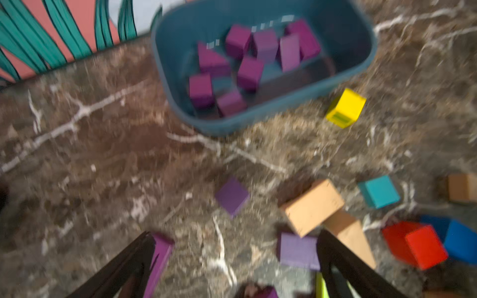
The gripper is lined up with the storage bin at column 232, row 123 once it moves 0.2 cm left and 3.0 cm up.
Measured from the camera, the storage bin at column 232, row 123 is 16.7 cm away.
